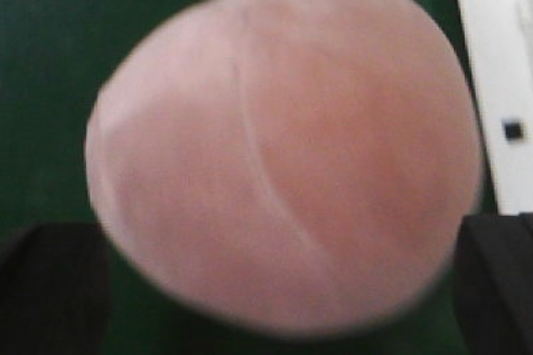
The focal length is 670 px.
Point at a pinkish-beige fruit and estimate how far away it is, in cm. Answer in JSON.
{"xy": [282, 154], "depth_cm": 14.6}
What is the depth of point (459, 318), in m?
0.110
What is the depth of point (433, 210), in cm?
16.1
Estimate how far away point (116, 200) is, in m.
0.157
